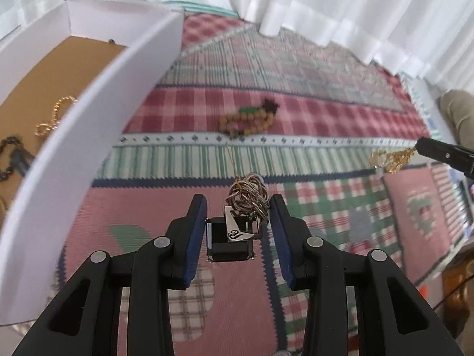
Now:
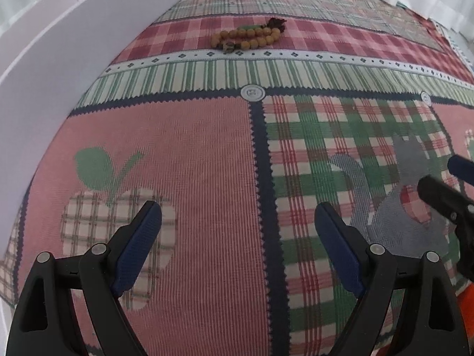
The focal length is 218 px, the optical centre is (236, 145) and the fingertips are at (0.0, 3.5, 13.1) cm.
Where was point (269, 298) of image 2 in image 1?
[274, 317]
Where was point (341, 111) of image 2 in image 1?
[315, 194]
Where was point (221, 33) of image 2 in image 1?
[226, 116]
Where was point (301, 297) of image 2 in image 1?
[291, 315]
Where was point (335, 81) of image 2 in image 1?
[312, 166]
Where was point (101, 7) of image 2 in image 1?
[121, 82]
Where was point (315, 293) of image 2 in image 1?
[299, 312]
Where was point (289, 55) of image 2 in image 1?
[279, 142]
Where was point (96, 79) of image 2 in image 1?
[112, 148]
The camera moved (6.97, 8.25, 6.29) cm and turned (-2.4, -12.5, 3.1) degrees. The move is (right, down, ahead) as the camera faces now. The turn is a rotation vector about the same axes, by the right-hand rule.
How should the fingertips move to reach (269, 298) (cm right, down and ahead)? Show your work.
Same point in image 1: (274, 317)
Lens distortion: too large to triangulate
Estimated depth ≈ 11.3 cm
Right of the camera ≈ 2.1 cm
Down from the camera ≈ 9.7 cm
Offset = (right, down, depth) − fingertips = (2.1, 9.7, 11.3) − (0.0, 3.5, 13.1) = (2.1, 6.2, -1.8) cm
Between the fingers? no
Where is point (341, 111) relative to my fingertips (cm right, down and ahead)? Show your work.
Same point in image 1: (315, 194)
Lens distortion: too large to triangulate
Estimated depth ≈ 19.4 cm
Right of the camera ≈ 10.3 cm
Down from the camera ≈ -3.4 cm
Offset = (right, down, depth) − fingertips = (10.3, -3.4, 19.4) − (0.0, 3.5, 13.1) = (10.3, -6.9, 6.3) cm
Between the fingers? no
